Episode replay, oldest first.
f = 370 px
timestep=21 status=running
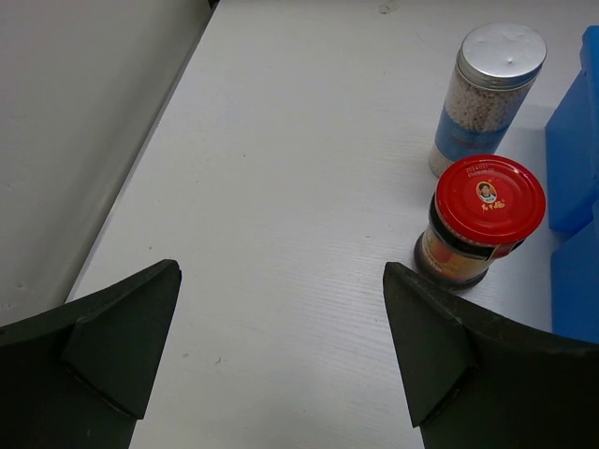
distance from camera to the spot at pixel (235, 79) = 20.1 inches.
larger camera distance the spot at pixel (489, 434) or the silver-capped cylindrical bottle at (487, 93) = The silver-capped cylindrical bottle at (487, 93).
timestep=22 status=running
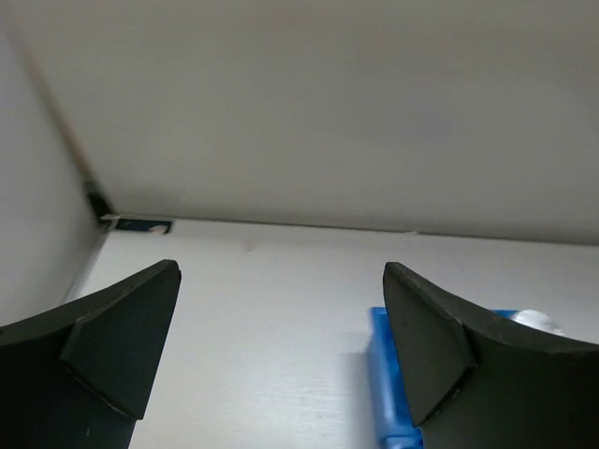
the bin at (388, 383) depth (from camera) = 16.2 inches.
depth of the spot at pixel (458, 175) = 23.9 inches.
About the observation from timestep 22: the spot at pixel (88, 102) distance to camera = 21.7 inches.
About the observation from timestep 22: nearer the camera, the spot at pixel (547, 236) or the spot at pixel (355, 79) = The spot at pixel (355, 79).
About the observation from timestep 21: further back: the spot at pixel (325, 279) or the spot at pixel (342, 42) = The spot at pixel (342, 42).
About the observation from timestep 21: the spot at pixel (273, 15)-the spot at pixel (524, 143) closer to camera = The spot at pixel (524, 143).
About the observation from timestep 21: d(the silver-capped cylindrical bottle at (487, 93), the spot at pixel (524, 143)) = 6.4 inches.
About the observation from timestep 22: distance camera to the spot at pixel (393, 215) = 26.9 inches.
